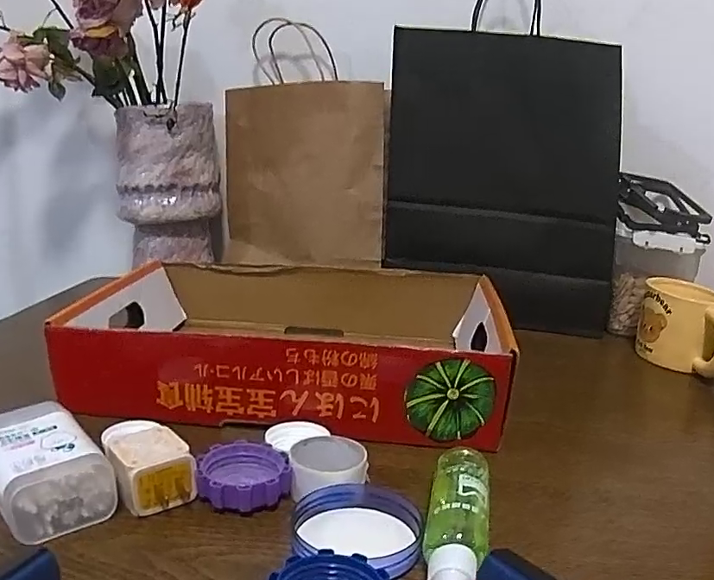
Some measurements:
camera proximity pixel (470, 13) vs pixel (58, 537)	pixel (58, 537)
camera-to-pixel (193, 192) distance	76.9 cm
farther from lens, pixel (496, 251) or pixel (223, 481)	pixel (496, 251)
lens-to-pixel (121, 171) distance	75.7 cm
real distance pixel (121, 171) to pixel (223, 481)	54.1 cm
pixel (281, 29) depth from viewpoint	80.0 cm
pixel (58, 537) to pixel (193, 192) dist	53.6 cm
